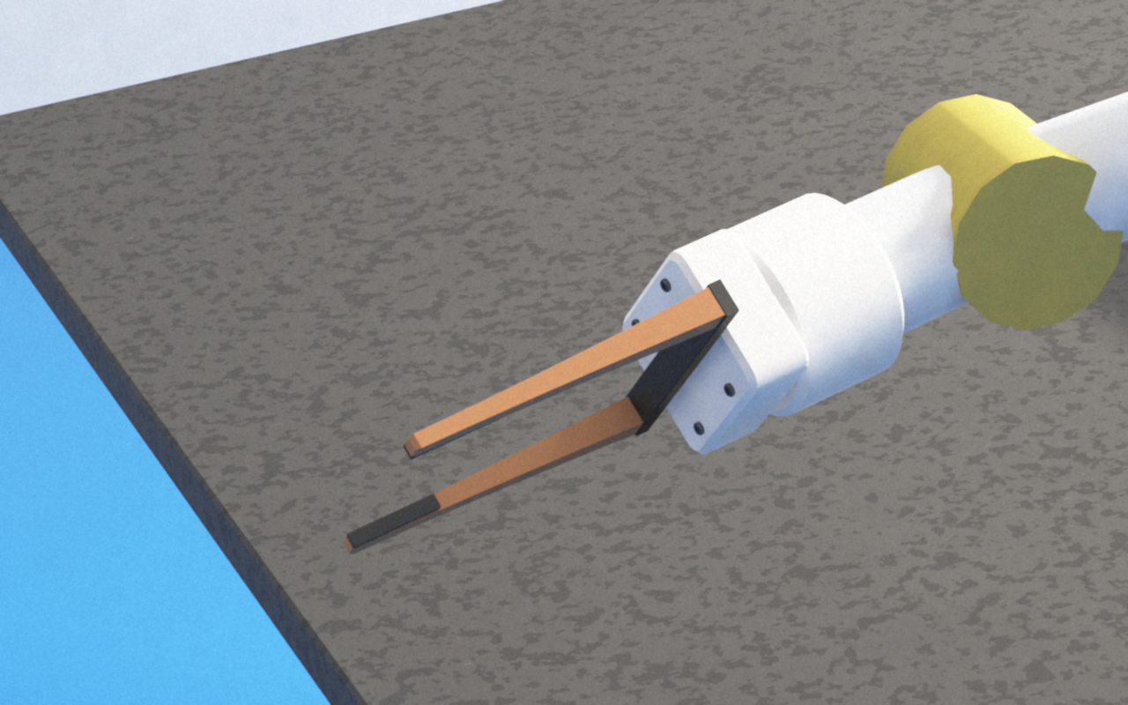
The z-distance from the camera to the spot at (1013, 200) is 4.7 feet.
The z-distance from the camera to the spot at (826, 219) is 4.6 feet.
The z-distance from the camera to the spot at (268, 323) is 6.5 feet.
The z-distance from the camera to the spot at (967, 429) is 5.8 feet.
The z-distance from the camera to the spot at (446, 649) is 5.4 feet.
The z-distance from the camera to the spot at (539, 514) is 5.8 feet.
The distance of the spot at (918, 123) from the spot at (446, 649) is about 1.0 feet.
